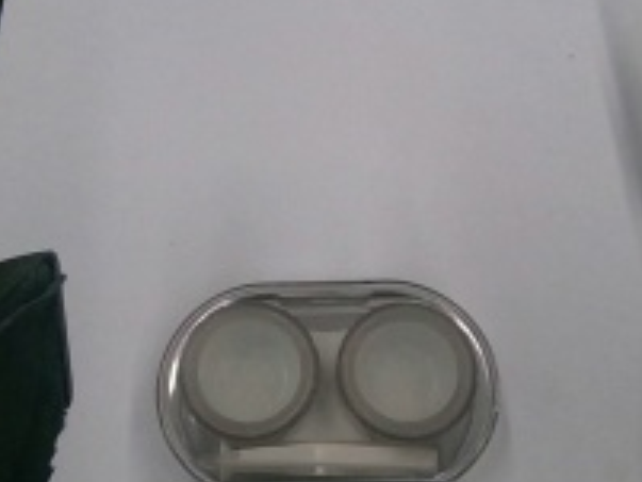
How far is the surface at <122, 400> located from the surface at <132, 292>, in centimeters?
About 2.4cm.
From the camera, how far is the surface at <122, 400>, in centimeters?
About 14.7cm.
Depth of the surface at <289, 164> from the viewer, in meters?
About 0.167m.
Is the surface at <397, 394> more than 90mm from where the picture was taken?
Yes.
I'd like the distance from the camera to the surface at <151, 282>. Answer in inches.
About 6.1in.
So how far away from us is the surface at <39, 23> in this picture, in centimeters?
About 18.1cm.
